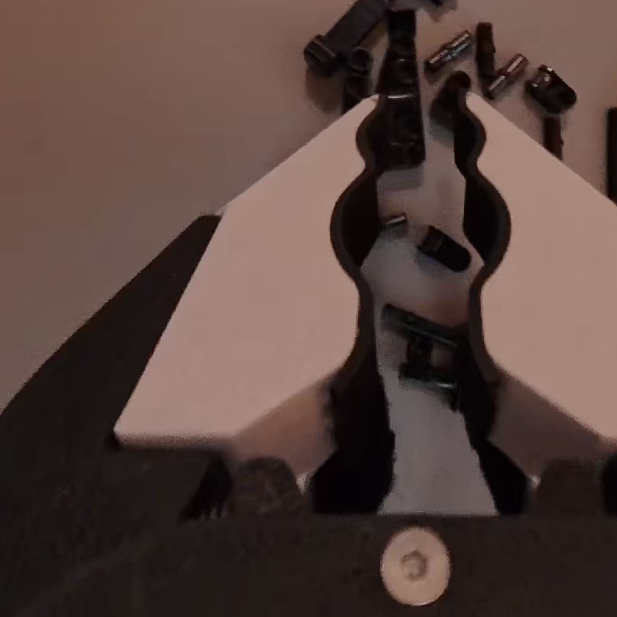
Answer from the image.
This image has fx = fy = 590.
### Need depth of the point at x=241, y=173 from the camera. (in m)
Close to 0.172 meters.

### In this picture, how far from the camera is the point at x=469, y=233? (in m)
Estimated at 0.109 meters.

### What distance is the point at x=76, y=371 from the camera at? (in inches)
3.2 inches.

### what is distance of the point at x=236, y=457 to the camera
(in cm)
Looks like 7.1 centimeters.

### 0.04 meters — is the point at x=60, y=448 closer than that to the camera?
no

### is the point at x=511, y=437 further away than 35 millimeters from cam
yes

